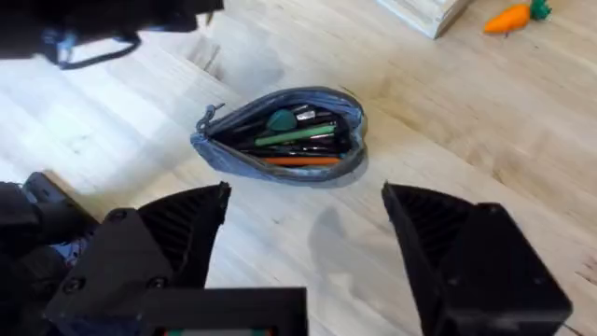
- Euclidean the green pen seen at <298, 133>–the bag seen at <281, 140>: 26 millimetres
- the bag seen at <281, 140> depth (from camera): 464 millimetres
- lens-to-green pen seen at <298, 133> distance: 463 millimetres
